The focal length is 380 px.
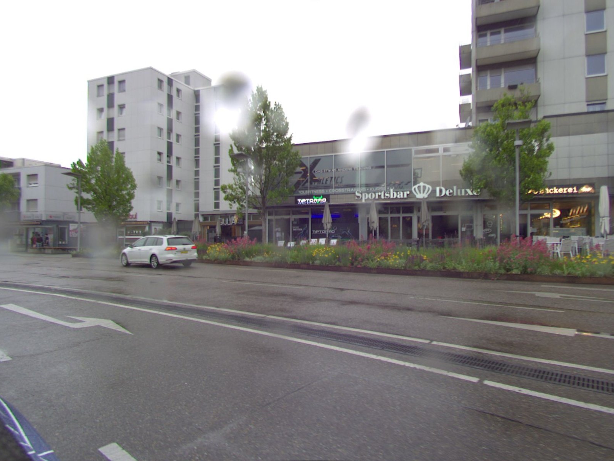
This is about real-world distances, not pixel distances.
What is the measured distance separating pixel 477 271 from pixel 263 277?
6847 millimetres

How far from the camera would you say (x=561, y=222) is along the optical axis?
27.4 metres

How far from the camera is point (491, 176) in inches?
774

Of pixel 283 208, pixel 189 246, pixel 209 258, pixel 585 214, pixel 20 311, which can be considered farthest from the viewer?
pixel 283 208

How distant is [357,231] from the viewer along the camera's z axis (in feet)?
89.7

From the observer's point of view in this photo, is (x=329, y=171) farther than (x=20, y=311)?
Yes

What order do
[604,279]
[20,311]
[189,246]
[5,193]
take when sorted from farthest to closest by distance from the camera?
[5,193] → [189,246] → [604,279] → [20,311]

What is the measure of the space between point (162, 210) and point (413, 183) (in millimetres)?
31050

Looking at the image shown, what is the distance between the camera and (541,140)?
20553mm

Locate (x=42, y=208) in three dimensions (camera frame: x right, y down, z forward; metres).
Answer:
(-29.22, -2.34, 43.07)

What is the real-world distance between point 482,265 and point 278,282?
20.0ft

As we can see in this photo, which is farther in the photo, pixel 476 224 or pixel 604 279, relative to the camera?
pixel 476 224

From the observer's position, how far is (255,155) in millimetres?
24847

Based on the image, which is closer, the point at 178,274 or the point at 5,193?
the point at 178,274

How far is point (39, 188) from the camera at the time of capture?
43179mm

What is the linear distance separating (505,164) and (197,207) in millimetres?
39425

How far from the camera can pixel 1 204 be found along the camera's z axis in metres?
38.4

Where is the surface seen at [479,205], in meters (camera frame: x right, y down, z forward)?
(10.99, -1.54, 24.16)

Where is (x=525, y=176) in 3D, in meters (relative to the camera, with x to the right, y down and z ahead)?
(11.82, -2.84, 20.37)

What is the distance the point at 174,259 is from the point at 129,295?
6467 mm

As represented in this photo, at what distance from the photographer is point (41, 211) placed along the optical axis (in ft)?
141

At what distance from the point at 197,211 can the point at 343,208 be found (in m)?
27.1

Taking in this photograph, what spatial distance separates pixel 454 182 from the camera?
24537mm
